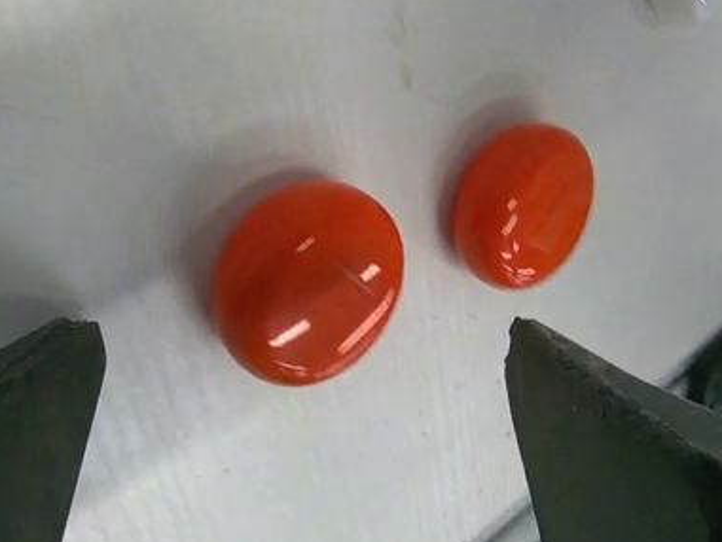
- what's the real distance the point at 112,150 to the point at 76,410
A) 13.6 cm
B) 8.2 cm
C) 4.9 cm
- C
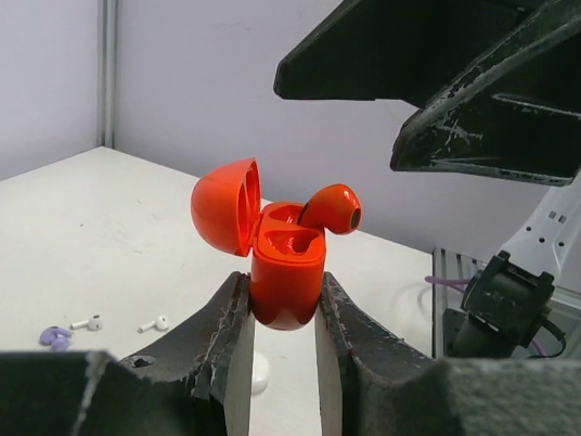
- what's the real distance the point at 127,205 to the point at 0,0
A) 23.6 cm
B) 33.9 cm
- B
